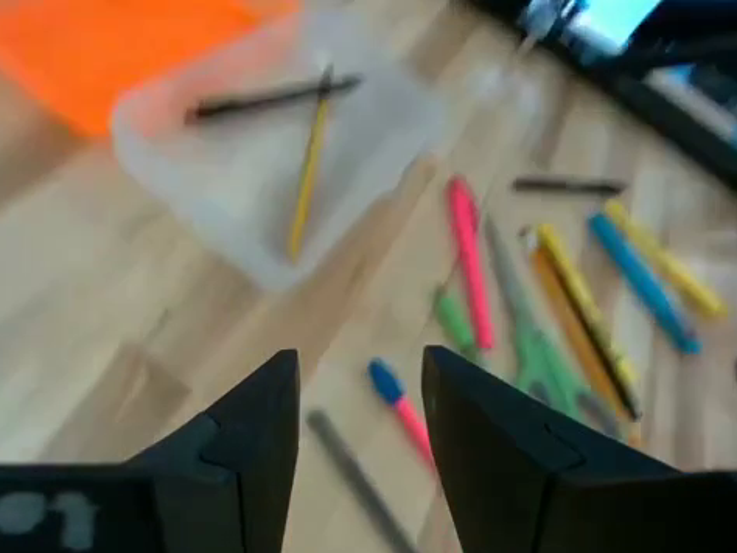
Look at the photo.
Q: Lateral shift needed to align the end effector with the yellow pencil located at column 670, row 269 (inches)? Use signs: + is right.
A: 11.8
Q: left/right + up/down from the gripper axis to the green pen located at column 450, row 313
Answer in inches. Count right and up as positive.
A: [2.7, -2.7]
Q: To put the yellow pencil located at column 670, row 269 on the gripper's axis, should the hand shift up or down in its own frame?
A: down
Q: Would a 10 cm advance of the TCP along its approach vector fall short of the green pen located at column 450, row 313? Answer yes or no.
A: yes
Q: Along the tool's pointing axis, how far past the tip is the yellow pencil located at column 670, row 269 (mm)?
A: 326
